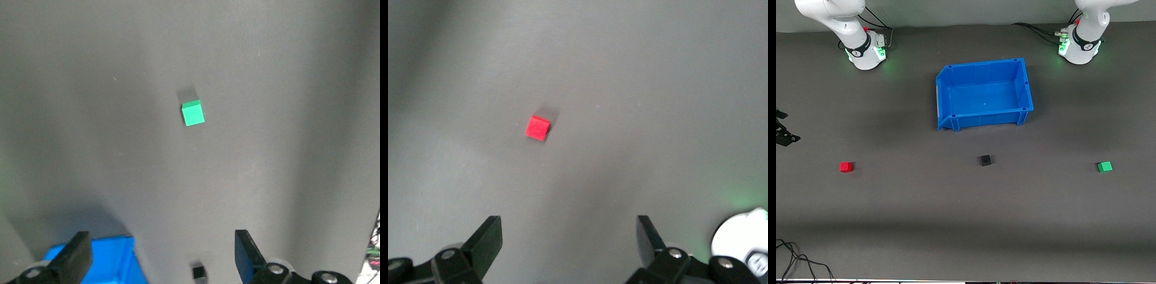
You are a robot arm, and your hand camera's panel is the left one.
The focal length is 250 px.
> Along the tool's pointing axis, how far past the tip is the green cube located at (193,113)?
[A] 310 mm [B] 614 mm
A
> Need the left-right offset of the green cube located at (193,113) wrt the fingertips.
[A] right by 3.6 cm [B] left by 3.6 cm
A
